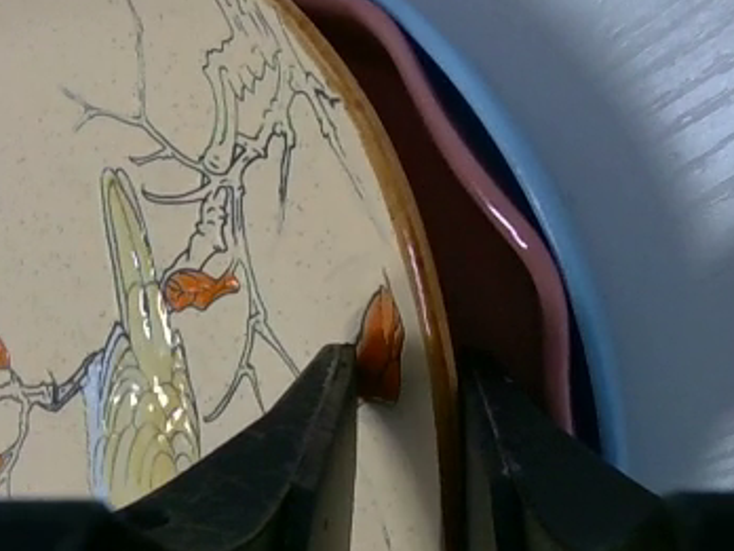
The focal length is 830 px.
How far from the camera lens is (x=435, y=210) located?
0.13m

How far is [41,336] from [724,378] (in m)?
0.16

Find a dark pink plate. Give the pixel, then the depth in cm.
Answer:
(469, 207), 12.4 cm

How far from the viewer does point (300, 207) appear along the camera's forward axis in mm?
149

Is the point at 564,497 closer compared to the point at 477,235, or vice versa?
the point at 564,497

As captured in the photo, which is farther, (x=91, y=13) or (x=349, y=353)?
(x=91, y=13)

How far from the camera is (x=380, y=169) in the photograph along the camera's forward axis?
0.12 m

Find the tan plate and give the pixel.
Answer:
(58, 188)

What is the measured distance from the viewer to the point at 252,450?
96 millimetres

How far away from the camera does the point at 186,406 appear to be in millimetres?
182

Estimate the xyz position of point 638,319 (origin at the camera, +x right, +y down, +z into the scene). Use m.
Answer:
(0.049, 0.008, 0.148)

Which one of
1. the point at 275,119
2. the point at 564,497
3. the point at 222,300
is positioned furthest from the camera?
the point at 222,300

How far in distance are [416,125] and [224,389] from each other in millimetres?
76

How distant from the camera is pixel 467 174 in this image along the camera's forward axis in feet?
0.41

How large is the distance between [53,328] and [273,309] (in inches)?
2.91

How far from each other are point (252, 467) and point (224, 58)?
8.4 centimetres

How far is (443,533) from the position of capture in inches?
5.13

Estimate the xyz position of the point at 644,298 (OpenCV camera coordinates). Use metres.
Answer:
(0.050, 0.004, 0.146)

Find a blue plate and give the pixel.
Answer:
(562,275)

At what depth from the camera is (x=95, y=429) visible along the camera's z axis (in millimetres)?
202
